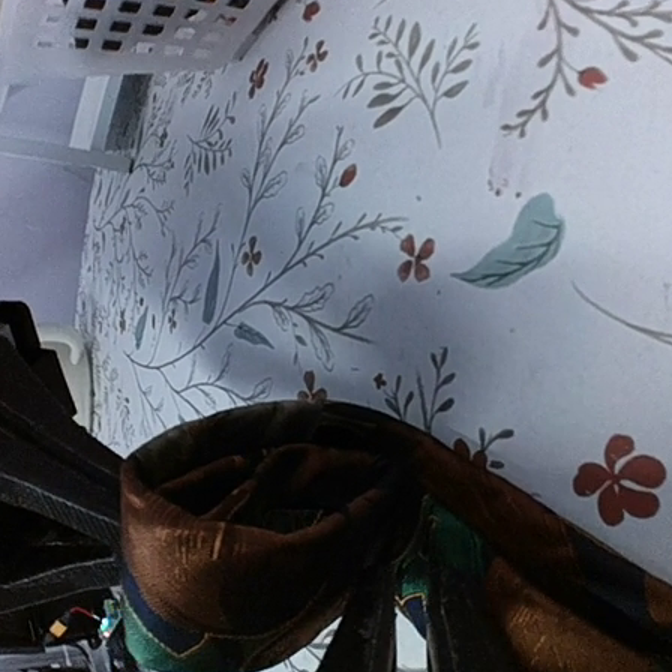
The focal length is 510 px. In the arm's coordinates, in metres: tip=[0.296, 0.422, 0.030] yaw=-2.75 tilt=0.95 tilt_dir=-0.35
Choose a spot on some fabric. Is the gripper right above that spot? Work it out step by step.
Fabric: at (263, 512)
Spot straight below the gripper: (411, 584)
Offset right in the image ~ -0.020 m
Offset up in the image ~ 0.015 m
Image right, in the arm's axes = (cos(yaw), sin(yaw)) = (cos(-2.75), sin(-2.75)) = (-0.924, -0.382)
Image up, in the arm's axes = (-sin(yaw), cos(yaw)) = (0.382, -0.924)
Move = offset right * image right + offset up * image up = -0.020 * (-0.924, -0.382) + 0.015 * (0.382, -0.924) = (0.024, -0.006) m
Goal = tip + move = (0.296, 0.422) + (0.024, -0.006) = (0.320, 0.416) m
Distance to move = sqrt(0.024**2 + (-0.006)**2) = 0.025 m
Lined up (within 0.02 m)? 0.025 >= 0.02, so no
